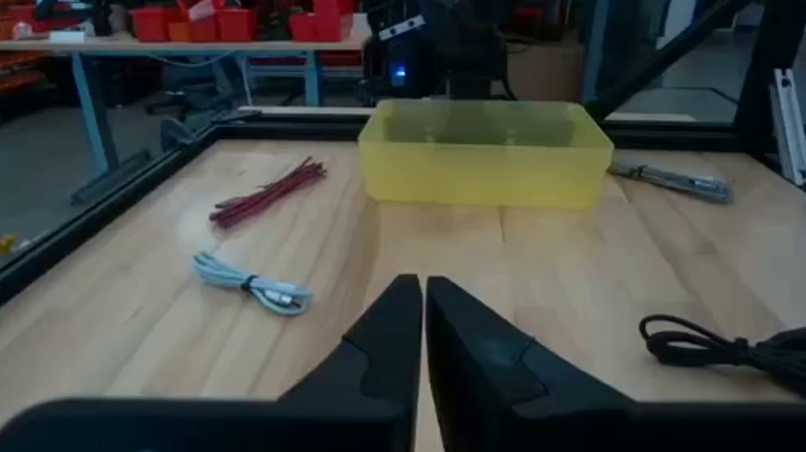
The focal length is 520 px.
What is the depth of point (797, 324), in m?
0.364
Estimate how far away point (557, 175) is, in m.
0.517
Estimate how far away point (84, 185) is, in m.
2.879
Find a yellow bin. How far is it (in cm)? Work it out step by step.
Position in the image: (451, 153)
Endpoints: (360, 149), (610, 156)
Size in pixels = sqrt((610 - 360)^2 + (156 - 149)^2) = 250 px
Actual size ≈ 24.6 cm
Depth = focal length * actual size / size in pixels = 520 * 24.6 / 250 = 51.2 cm
